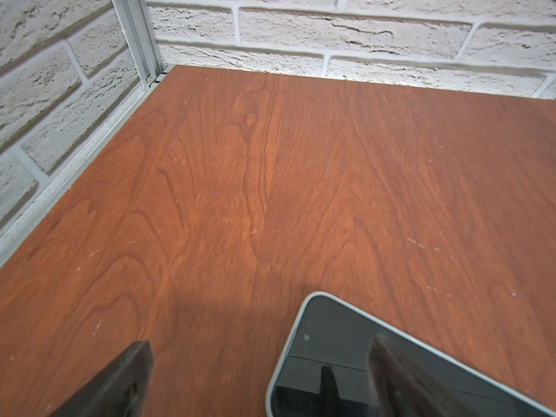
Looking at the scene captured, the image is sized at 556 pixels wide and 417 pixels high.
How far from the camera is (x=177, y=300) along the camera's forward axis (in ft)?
0.51

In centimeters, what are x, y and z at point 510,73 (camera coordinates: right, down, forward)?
(33.2, -18.1, 35.7)

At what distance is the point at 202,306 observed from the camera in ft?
0.50

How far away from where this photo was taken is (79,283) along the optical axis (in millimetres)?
156

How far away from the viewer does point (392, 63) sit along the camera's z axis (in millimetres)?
364

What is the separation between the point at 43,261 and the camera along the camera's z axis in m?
0.16

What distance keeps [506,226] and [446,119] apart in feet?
0.50

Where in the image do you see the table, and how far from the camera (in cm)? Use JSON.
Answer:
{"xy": [295, 162], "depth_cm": 24.3}

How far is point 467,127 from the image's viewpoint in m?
0.29

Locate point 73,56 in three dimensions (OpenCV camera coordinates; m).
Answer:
(-0.239, -0.167, 0.259)

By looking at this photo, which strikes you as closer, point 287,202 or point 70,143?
point 287,202

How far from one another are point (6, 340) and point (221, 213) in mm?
154

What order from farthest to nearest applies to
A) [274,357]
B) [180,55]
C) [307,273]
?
[180,55] → [307,273] → [274,357]

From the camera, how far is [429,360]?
0.14 meters

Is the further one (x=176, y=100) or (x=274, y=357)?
(x=176, y=100)

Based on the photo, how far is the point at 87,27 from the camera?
0.888ft

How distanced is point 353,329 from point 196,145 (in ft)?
0.71

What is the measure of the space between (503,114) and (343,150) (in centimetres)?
22.9
